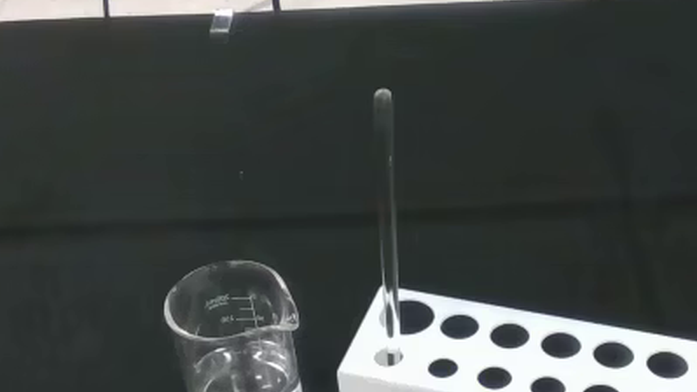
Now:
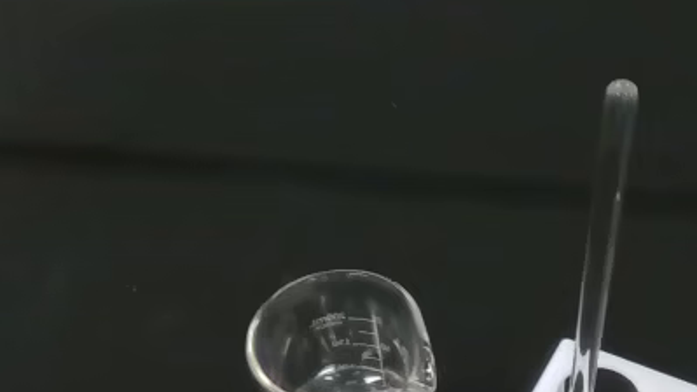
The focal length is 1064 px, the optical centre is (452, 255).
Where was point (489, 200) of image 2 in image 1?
[323, 228]
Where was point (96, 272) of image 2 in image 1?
[24, 313]
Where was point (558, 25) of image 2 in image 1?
[359, 103]
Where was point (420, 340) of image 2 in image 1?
[285, 299]
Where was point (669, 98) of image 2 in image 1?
[447, 146]
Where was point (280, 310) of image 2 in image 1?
[184, 293]
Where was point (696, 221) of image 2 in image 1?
[472, 225]
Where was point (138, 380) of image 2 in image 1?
[72, 380]
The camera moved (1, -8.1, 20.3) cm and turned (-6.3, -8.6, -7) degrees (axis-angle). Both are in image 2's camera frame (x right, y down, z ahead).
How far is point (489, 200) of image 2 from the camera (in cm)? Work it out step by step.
Match in image 1: (323, 228)
Lens distortion: small
Without the rotation = (323, 228) rotated by (6.3, 8.6, 7) degrees = (494, 105)
Disparity in y = 105 − 200 = -95 px
Pixels from centre = 105 − 255 = -150 px
Depth = (focal length × move down − pixels from centre × move ahead) ÷ disparity = (1064 × (-8.1) − (-150) × 20.3) ÷ (-95) = (-8618.4 − (-3045)) ÷ (-95) = -5573.4 ÷ (-95) = 58.7 cm
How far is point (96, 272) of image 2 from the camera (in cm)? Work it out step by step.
Match in image 1: (24, 313)
Lens distortion: small
Without the rotation = (24, 313) rotated by (6.3, 8.6, 7) degrees = (203, 155)
Disparity in y = 155 − 272 = -117 px
Pixels from centre = 155 − 255 = -100 px
Depth = (focal length × move down − pixels from centre × move ahead) ÷ disparity = (1064 × (-8.1) − (-100) × 20.3) ÷ (-117) = (-8618.4 − (-2030)) ÷ (-117) = -6588.4 ÷ (-117) = 56.3 cm
